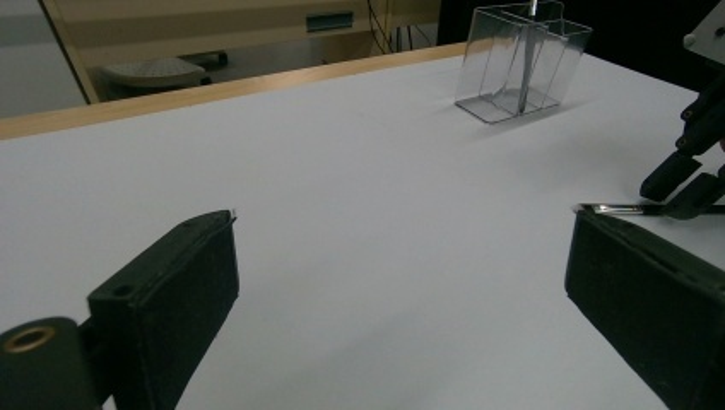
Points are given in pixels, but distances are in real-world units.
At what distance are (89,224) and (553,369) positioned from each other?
298 millimetres

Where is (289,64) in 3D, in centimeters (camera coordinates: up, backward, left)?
(80.6, -212.5, 40.9)

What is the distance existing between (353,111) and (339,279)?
0.738 feet

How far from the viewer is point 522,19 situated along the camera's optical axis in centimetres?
37.3

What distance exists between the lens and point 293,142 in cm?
34.4

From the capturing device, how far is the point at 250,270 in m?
0.23

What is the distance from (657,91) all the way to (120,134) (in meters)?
0.65

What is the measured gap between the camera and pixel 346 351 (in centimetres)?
19.1

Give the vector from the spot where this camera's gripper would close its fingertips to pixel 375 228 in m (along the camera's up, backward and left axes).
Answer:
(-0.010, -0.150, 0.001)

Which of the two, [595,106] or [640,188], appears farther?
[595,106]

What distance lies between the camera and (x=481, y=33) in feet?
1.19

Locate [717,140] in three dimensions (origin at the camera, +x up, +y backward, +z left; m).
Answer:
(0.046, -0.270, -0.261)

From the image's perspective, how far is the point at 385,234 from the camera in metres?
0.26

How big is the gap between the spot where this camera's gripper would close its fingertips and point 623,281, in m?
0.06

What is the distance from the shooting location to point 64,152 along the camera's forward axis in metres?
0.31

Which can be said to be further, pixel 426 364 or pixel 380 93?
pixel 380 93

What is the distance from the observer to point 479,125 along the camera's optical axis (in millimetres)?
390

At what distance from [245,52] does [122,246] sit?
89.07 inches

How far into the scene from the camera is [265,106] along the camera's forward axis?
39.7 centimetres

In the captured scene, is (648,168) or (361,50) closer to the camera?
(648,168)

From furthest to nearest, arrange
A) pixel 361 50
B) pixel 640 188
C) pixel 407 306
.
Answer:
1. pixel 361 50
2. pixel 640 188
3. pixel 407 306

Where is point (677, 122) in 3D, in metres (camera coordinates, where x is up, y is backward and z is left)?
(0.095, -0.424, -0.366)

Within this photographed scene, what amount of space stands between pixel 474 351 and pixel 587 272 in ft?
0.41

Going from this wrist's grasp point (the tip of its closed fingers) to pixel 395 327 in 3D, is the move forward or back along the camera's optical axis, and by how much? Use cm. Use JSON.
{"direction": "forward", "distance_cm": 9.1}

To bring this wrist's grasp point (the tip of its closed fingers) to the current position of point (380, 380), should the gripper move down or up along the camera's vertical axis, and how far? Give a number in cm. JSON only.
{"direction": "down", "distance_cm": 8.0}

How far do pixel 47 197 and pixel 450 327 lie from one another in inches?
11.63

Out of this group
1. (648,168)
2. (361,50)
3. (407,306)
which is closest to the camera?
(407,306)
